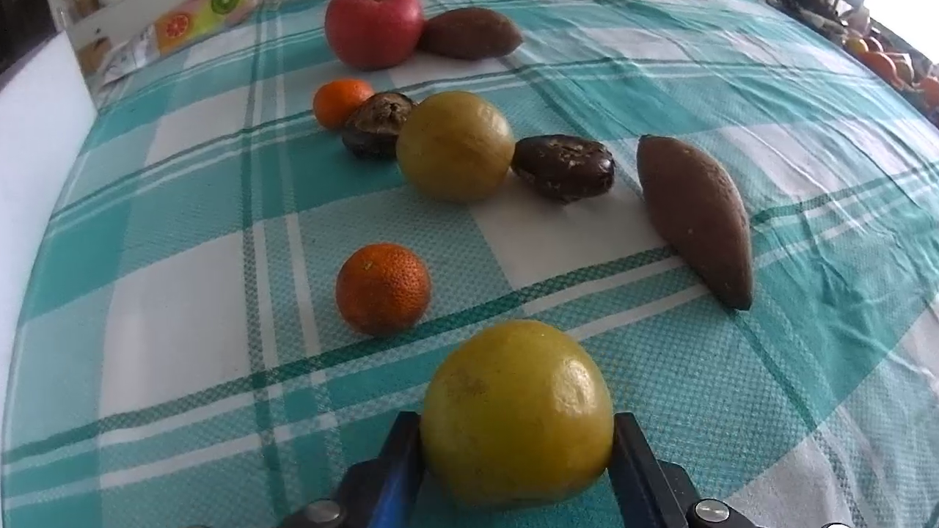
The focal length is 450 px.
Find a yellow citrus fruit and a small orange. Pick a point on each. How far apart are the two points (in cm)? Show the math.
Yellow citrus fruit: at (518, 410), depth ≈ 9.6 cm
Small orange: at (384, 288), depth ≈ 13.7 cm
Gap across the image ≈ 5.0 cm
Depth gap = 13.7 - 9.6 = 4.1 cm
Distance = √(gap across the image² + depth gap²) = √(5.0² + 4.1²) = 6.5 cm
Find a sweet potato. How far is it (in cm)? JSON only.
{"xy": [698, 215], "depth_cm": 16.6}
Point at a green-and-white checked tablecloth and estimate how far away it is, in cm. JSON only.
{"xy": [775, 410], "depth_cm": 14.2}
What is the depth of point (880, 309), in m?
0.18
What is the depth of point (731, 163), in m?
0.23
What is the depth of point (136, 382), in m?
0.13
